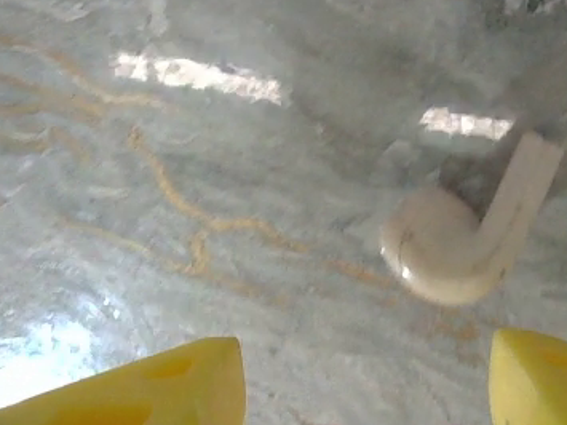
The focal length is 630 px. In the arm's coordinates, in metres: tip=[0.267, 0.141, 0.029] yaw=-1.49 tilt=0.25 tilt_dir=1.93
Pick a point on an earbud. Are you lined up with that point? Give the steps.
Earbud: pixel (448, 258)
Where the gripper would land: (392, 273)
Error right in the image: about 0.010 m
Error up in the image: about 0.015 m
Image right, in the arm's axes = (cos(yaw), sin(yaw)) = (cos(-1.49), sin(-1.49)) = (0.081, -0.997)
Image up, in the arm's axes = (-sin(yaw), cos(yaw)) = (0.997, 0.081)
Move = error right * image right + error up * image up = 0.010 * (0.081, -0.997) + 0.015 * (0.997, 0.081) = (0.016, -0.009) m
New position = tip + move = (0.267, 0.141) + (0.016, -0.009) = (0.283, 0.132) m
Distance to move = sqrt(0.016^2 + (-0.009)^2) = 0.018 m
Lined up (within 0.02 m)? 0.018 < 0.02, so yes
